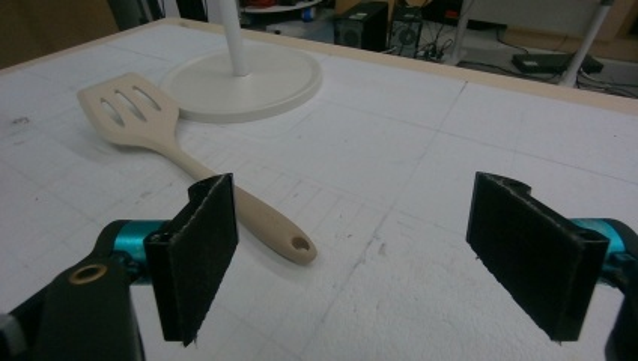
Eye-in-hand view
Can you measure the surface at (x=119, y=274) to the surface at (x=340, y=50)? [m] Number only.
0.514

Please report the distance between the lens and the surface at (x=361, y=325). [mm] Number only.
186

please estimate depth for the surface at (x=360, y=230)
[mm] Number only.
237

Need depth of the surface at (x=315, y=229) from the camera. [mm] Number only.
240

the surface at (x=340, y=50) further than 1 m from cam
no

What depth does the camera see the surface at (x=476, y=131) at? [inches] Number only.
12.9

